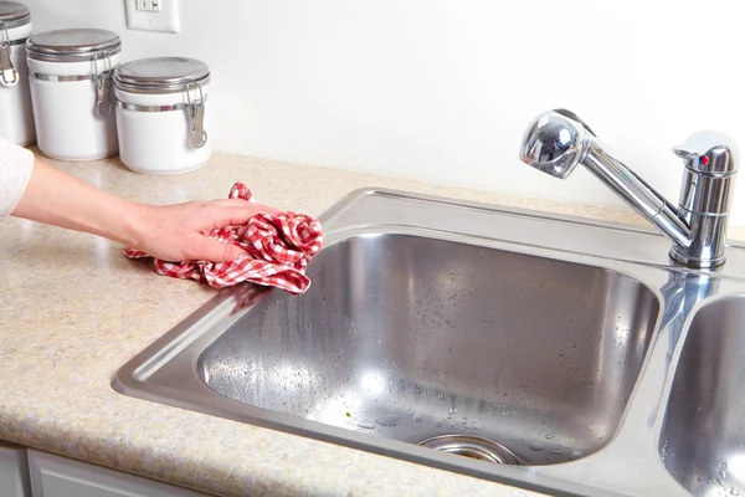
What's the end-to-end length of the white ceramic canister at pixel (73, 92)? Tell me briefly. My estimate is 0.5 feet.
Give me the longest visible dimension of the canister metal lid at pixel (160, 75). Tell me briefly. I'd say 0.3 feet.
